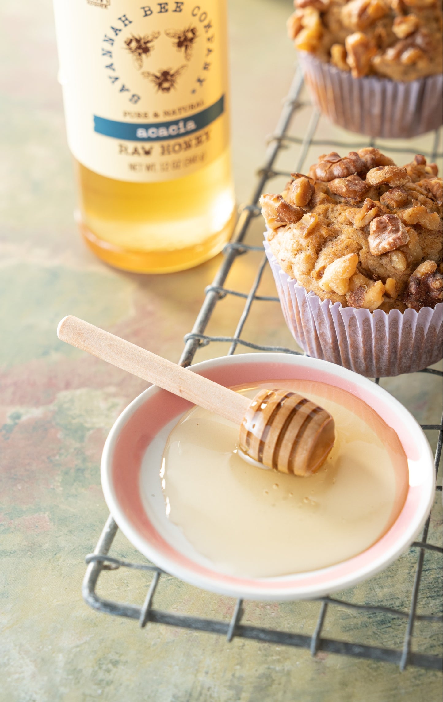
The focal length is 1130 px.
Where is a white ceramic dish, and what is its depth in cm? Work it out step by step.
Position in the image: (168, 538)
Opposite edges: (101, 474), (432, 485)
Apparent span = √((432 - 101)² + (485 - 474)²) = 331 px
Actual span ≈ 9.7 cm
Distance from the camera = focal length × actual span / apparent span = 1130 × 9.7 / 331 = 33.1 cm
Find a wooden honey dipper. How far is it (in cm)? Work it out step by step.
Position in the image: (259, 417)
Opposite edges: (59, 324), (328, 453)
Apparent span = √((328 - 59)² + (453 - 324)²) = 298 px
Actual span ≈ 9.0 cm
Distance from the camera = focal length × actual span / apparent span = 1130 × 9.0 / 298 = 34.1 cm
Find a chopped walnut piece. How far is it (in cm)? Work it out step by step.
Position in the image: (336, 166)
Opposite edges: (309, 172), (363, 161)
Apparent span = √((363 - 309)² + (172 - 161)²) = 55 px
Actual span ≈ 1.9 cm
Distance from the camera = focal length × actual span / apparent span = 1130 × 1.9 / 55 = 39.0 cm
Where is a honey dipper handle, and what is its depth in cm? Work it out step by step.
Position in the image: (154, 368)
Opposite edges: (59, 324), (245, 412)
Apparent span = √((245 - 59)² + (412 - 324)²) = 206 px
Actual span ≈ 6.4 cm
Distance from the camera = focal length × actual span / apparent span = 1130 × 6.4 / 206 = 35.1 cm
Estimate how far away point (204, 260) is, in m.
0.503
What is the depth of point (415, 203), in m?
0.370
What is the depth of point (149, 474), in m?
0.340
